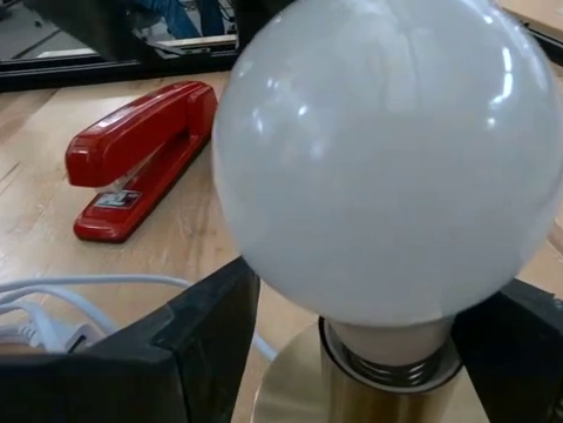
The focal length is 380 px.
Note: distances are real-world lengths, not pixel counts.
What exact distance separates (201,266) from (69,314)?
0.073m

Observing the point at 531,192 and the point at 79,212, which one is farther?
the point at 79,212

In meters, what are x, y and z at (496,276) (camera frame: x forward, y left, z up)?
(0.059, -0.035, -0.011)

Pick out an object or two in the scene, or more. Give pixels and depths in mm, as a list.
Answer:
- brass-coloured socket (343, 394): 96 mm

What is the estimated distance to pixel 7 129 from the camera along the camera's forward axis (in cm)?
42.6

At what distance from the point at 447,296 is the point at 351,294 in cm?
1.5

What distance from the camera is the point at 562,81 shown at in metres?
0.403

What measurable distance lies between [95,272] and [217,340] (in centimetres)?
19.5

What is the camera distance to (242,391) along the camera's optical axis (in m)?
0.171

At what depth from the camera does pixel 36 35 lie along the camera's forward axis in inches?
140.94

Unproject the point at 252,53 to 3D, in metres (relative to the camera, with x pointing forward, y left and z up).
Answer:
(0.066, 0.005, 0.027)

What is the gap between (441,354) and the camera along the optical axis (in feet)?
0.297

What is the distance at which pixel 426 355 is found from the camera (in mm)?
84

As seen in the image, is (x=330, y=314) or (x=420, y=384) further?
(x=420, y=384)

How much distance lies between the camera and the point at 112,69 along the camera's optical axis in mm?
514

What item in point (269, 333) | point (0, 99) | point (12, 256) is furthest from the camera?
point (0, 99)

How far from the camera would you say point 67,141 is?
39.3 centimetres

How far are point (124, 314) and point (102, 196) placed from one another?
4.13 inches
